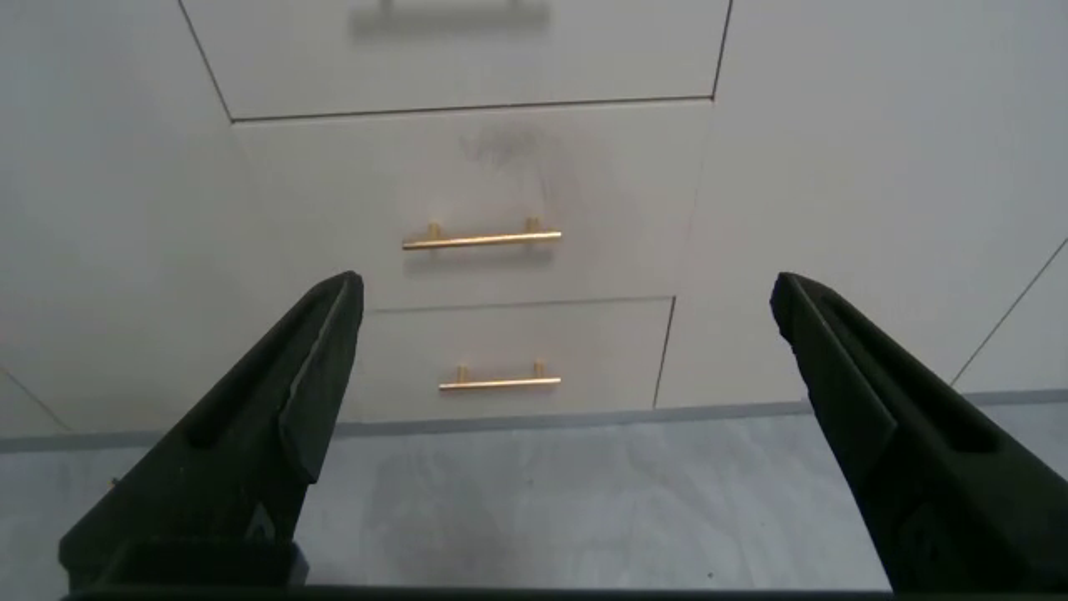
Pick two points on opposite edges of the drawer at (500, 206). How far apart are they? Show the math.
True span: about 38.8 cm
Edges: (271, 217), (693, 198)
Span in the image = sqrt((693 - 271)^2 + (217 - 198)^2) = 422 px
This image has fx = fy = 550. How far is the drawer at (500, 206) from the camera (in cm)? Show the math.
Depth = focal length * true span / span in the image = 550 * 38.8 / 422 = 50.6 cm
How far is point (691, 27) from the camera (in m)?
0.40
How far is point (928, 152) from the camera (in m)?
0.48
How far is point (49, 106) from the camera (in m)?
0.42
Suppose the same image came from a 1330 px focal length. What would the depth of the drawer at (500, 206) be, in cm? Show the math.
Depth = focal length * true span / span in the image = 1330 * 38.8 / 422 = 122.3 cm
